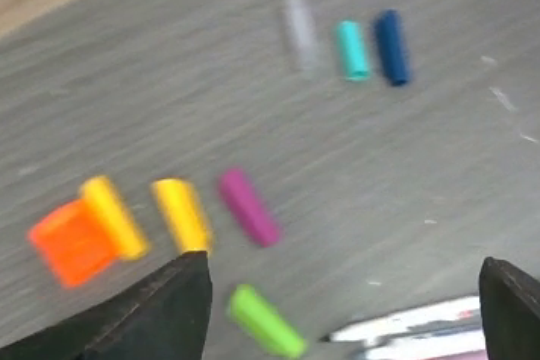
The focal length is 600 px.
**Distance the end effector must still advance to come level with the magenta cap near <235, 187>? A rough figure will do.**
11 cm.

**How far past the fingertips, in the pointing direction, is the blue pen cap near <387, 25>? A rough figure will do.**
20 cm.

**Where does the magenta cap near <235, 187> sit, left or right, with respect to the gripper?**
Left.

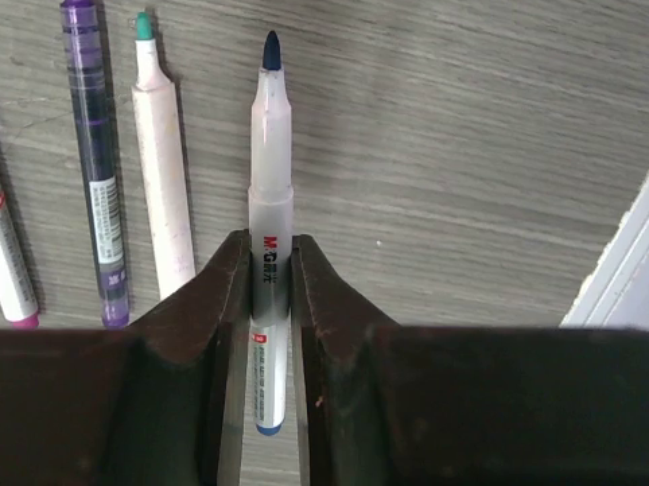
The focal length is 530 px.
**Distance the end effector must still advance to come level with the teal cap? A rough figure will do.**
4 cm.

**Where does the teal cap sit, left or right, with respect to the gripper?**
Left.

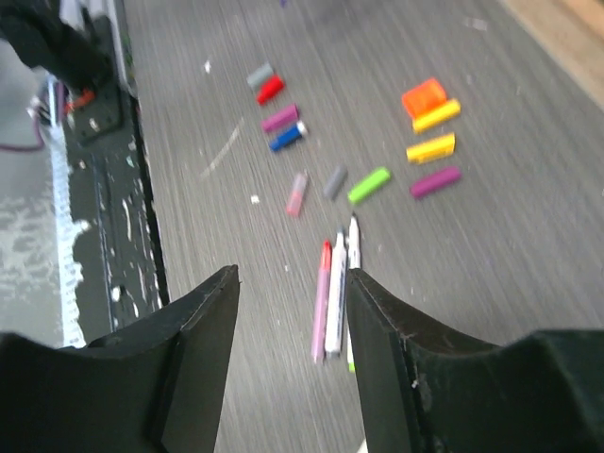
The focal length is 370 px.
**Distance the end effector must still advance to come level with the magenta cap near <284, 117>? A rough figure will do.**
25 cm.

**Where does the magenta cap near <284, 117> sit, left or right, with respect to the gripper?**
Left.

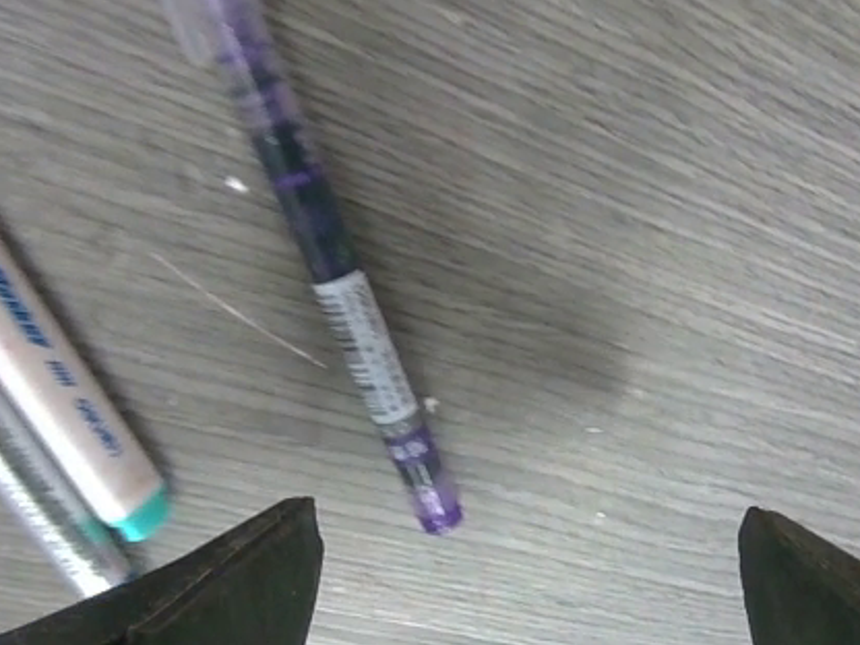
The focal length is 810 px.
**Where does the blue pen cap near <141, 524> sit, left or right, with respect to the gripper?**
Left.

